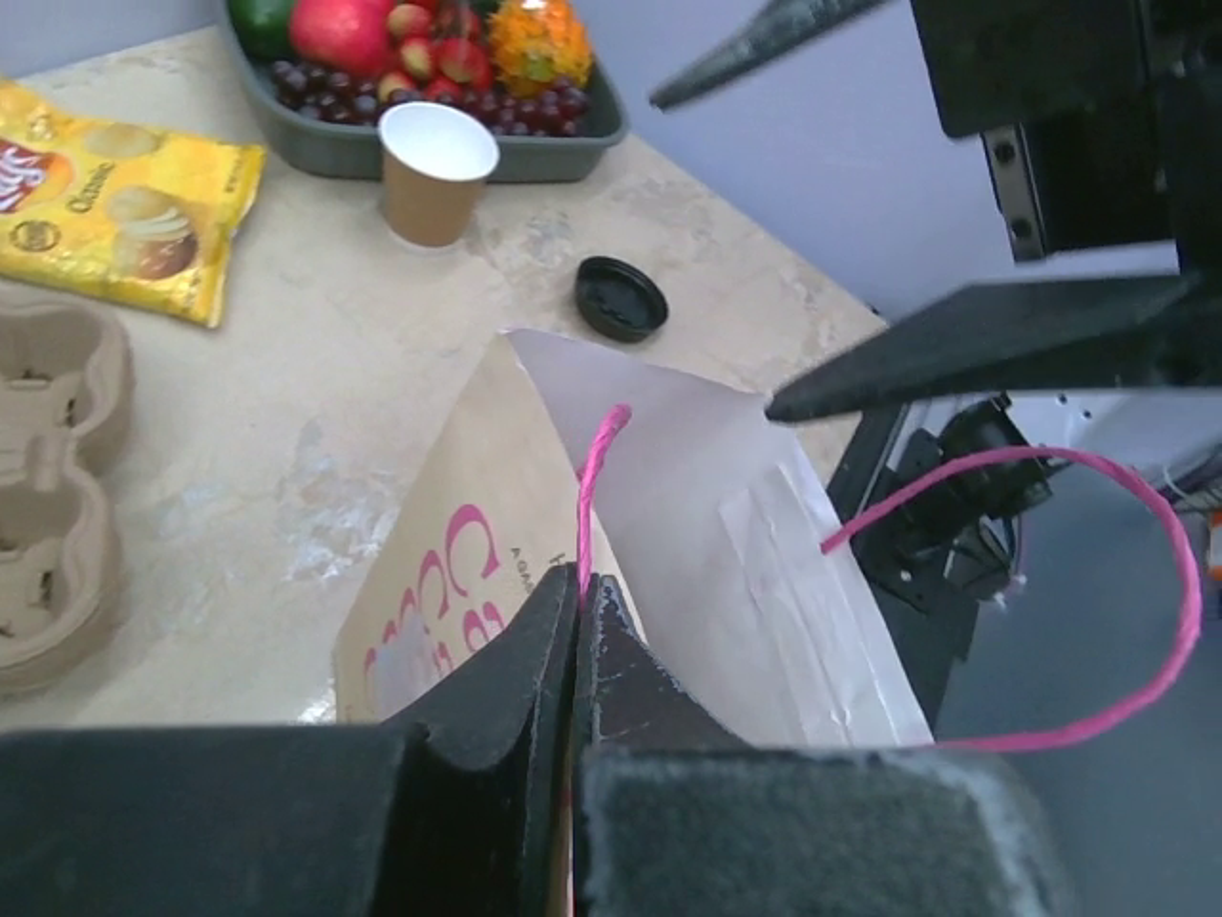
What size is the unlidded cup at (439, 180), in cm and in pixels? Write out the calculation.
Real size ≈ 10.8 cm
Edges: (439, 104), (439, 245)
Size in pixels = 245 − 104 = 141 px
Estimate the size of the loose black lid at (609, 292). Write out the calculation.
Real size ≈ 9.1 cm
Edges: (580, 263), (652, 335)
Size in pixels = √((652 − 580)² + (335 − 263)²) = 102 px
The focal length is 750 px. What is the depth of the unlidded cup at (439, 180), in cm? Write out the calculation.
Distance = focal length × real size / size in pixels = 750 × 10.8 / 141 = 57.4 cm
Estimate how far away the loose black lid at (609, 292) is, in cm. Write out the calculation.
Distance = focal length × real size / size in pixels = 750 × 9.1 / 102 = 66.9 cm
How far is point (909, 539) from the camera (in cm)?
63.2
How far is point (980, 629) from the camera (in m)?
0.626
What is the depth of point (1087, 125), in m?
0.172
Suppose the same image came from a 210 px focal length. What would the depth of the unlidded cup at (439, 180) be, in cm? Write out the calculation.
Distance = focal length × real size / size in pixels = 210 × 10.8 / 141 = 16.1 cm
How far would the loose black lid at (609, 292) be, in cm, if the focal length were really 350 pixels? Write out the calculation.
Distance = focal length × real size / size in pixels = 350 × 9.1 / 102 = 31.2 cm
